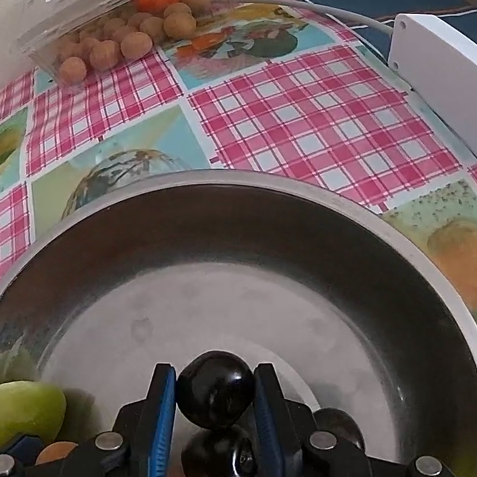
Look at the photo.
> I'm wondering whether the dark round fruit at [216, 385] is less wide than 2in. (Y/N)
Y
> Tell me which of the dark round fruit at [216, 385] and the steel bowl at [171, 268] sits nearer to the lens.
dark round fruit
